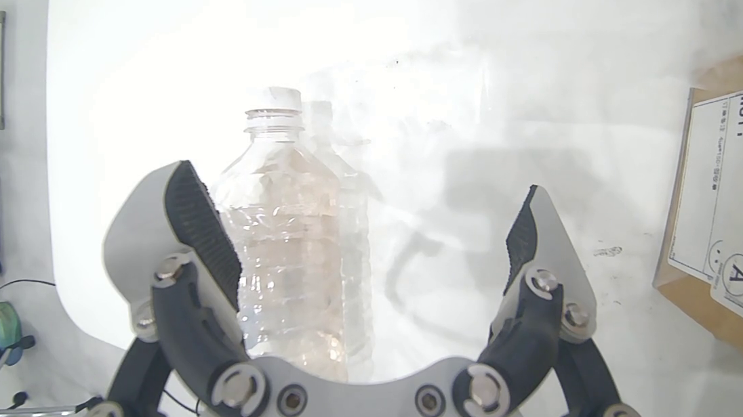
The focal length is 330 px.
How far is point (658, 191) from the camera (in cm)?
15.4
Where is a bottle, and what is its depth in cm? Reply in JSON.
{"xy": [353, 225], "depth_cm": 20.0}
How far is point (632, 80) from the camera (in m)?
0.15
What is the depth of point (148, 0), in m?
0.23
